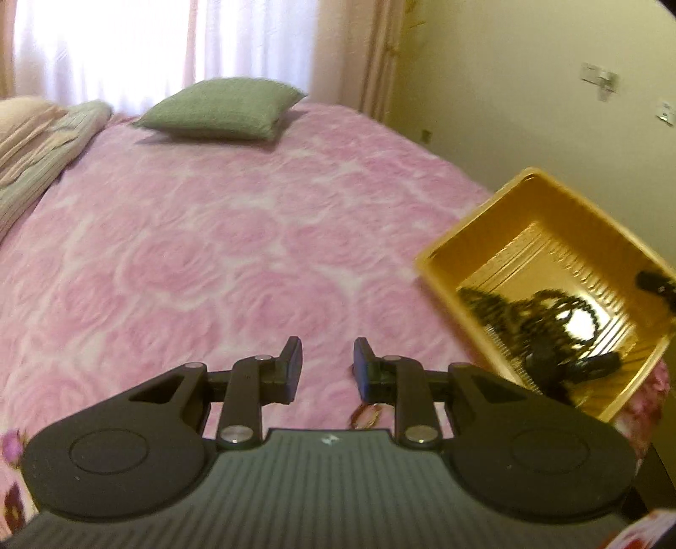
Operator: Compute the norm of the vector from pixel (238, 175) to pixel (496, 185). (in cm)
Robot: It's about 138.9 cm.
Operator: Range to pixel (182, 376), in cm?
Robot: Estimated at 8.3 cm.
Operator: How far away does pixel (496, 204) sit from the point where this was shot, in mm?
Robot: The depth is 328 mm.
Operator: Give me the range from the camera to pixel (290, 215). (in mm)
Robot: It's about 457 mm away.
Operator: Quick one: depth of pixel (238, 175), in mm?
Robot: Maybe 565 mm.
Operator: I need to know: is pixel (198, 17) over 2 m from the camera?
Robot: no
